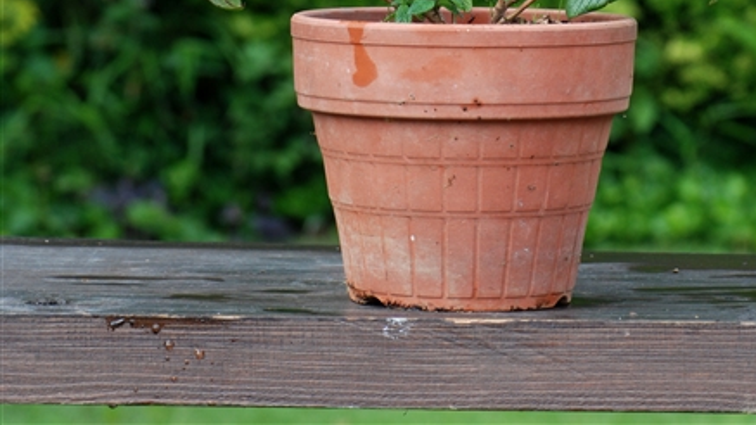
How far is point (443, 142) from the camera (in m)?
1.682
